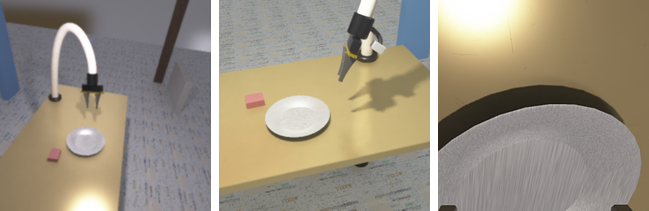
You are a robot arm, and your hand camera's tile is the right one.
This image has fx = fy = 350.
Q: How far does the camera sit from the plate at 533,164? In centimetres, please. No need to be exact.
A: 29 centimetres
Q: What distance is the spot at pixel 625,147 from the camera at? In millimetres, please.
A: 295 millimetres
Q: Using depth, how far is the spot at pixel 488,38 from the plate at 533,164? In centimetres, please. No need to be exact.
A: 12 centimetres
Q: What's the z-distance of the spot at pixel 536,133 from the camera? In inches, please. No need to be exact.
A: 10 inches
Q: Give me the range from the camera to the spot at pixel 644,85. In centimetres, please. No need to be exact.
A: 28 centimetres
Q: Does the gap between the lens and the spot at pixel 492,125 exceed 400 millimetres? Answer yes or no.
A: No
